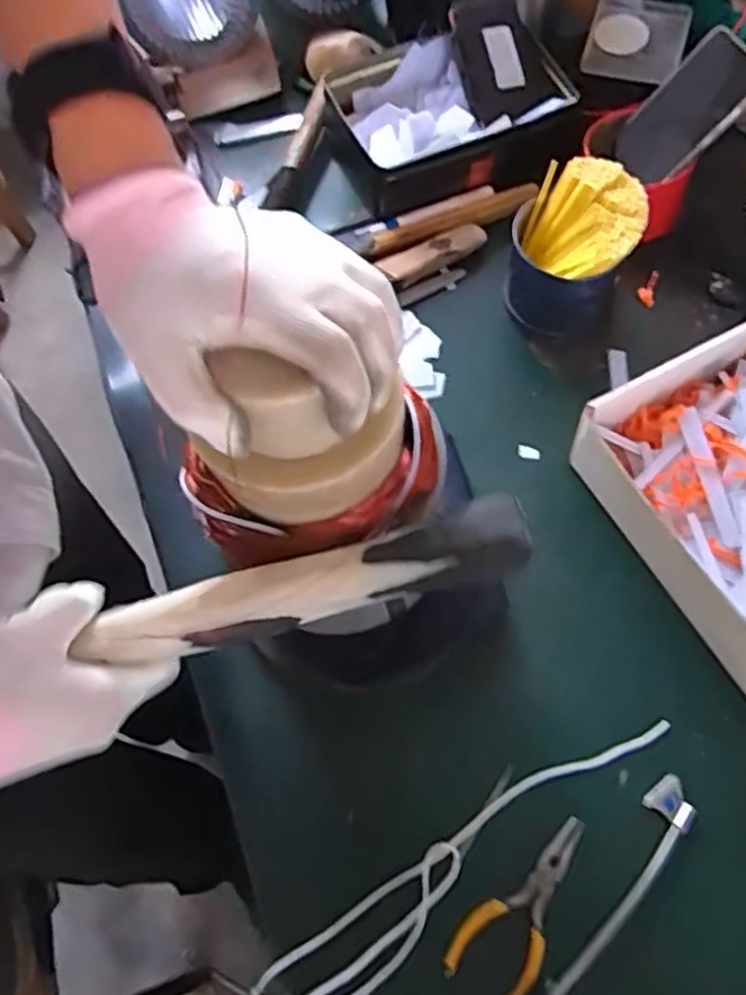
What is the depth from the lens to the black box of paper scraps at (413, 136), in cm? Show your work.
Edge pixels: (348, 178), (557, 63)
True size across the line of sight ≈ 23.0 cm
Size in pixels = √((557 − 348)² + (178 − 63)²) = 239 px
Focal length ≈ 710 px
Distance = focal length × true size ÷ size in pixels = 710 × 23.0 ÷ 239 = 68.3 cm
